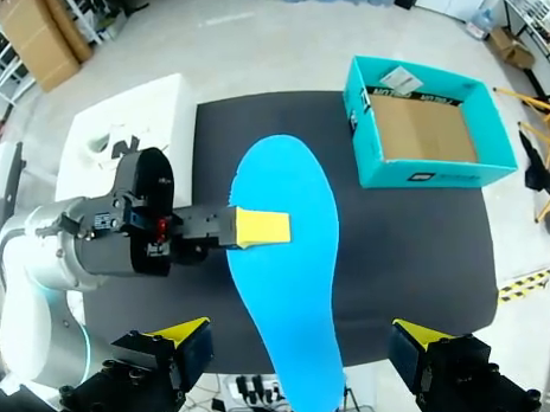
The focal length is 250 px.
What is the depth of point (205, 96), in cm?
147.0
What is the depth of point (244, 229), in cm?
16.5
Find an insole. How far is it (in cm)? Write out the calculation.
Pixel: (283, 281)
Edge pixels: (233, 279), (331, 276)
Apparent size = sqrt((331 - 233)**2 + (279 - 276)**2) = 98 px
Physical size ~ 7.3 cm
Depth = focal length * physical size / apparent size = 250 * 7.3 / 98 = 18.6 cm
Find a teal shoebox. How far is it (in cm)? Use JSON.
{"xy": [426, 122], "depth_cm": 60.0}
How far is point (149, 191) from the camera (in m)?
0.176
